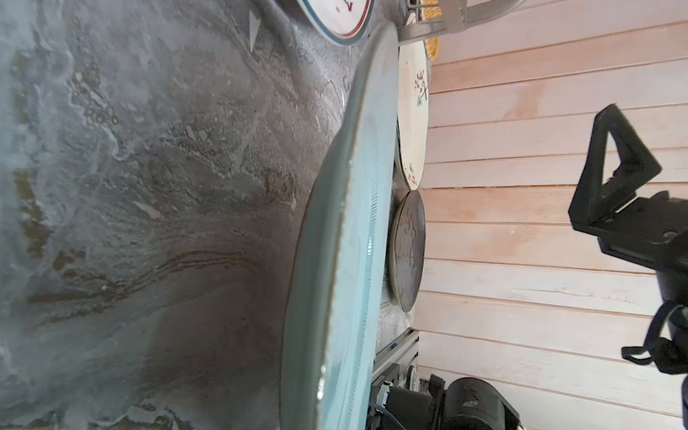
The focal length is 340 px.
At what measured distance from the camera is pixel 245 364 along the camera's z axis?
0.585 feet

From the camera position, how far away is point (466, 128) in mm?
753

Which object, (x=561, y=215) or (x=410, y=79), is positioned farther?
(x=561, y=215)

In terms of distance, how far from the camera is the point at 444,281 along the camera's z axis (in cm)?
73.0

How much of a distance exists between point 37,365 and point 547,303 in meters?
0.751

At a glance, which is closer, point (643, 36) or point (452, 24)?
point (452, 24)

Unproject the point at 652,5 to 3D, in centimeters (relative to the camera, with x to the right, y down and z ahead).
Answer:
(50.2, -31.6, 67.8)

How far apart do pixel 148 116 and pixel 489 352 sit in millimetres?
726

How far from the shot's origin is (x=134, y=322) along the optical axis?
118mm

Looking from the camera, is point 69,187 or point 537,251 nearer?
point 69,187

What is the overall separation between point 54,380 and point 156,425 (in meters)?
0.048

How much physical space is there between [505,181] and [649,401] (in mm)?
417

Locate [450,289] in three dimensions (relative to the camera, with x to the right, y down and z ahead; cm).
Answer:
(21.5, 14.8, 72.3)

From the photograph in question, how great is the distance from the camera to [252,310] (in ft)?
0.606

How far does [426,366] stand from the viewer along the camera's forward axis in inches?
28.56

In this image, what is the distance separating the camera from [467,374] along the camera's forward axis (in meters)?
0.696

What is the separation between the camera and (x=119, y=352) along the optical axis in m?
0.112
